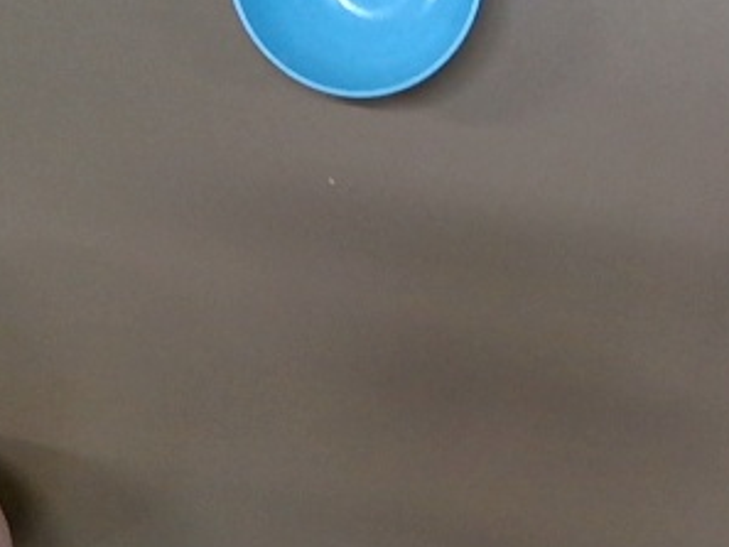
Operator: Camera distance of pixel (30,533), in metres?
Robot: 0.69
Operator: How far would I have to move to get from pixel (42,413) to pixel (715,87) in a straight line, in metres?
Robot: 0.47
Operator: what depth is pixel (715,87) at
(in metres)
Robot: 0.52
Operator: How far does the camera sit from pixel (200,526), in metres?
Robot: 0.66
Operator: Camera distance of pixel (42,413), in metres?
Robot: 0.66
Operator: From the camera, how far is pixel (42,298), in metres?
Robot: 0.64
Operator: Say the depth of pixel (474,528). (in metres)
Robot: 0.61
